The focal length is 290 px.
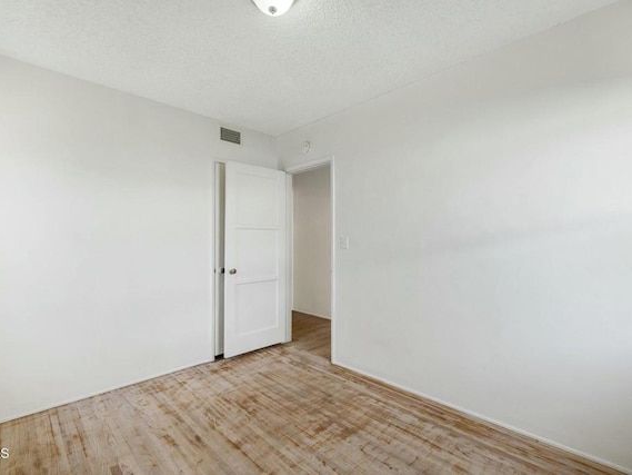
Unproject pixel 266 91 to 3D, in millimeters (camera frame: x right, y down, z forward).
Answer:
(-449, -1312, 2657)

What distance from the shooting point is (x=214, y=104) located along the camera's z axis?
288 cm

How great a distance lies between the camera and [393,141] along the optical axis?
104 inches

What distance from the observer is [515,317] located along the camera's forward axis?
1.98 m

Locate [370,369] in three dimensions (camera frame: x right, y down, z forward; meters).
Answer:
(0.52, 1.25, 2.78)

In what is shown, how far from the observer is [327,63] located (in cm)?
224

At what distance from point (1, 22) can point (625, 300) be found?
13.1 feet

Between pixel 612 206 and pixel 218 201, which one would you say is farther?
pixel 218 201

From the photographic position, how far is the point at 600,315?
1.70 meters

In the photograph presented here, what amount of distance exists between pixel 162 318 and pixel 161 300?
0.17 metres

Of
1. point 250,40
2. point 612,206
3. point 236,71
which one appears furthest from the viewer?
point 236,71

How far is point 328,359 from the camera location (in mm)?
3184

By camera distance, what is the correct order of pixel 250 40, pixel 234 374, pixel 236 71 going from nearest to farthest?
pixel 250 40 < pixel 236 71 < pixel 234 374

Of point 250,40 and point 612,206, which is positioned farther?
point 250,40

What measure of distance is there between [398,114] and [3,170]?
307cm

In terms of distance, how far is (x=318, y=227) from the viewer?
5.16m

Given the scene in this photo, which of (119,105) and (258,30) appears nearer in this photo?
(258,30)

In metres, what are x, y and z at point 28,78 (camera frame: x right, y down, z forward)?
(-2.15, -1.19, 2.21)

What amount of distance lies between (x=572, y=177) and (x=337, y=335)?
2306 millimetres

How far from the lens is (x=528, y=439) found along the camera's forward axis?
6.19 feet

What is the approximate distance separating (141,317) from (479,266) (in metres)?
2.88

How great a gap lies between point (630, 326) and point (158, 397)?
3.24 metres

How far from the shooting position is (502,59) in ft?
6.74
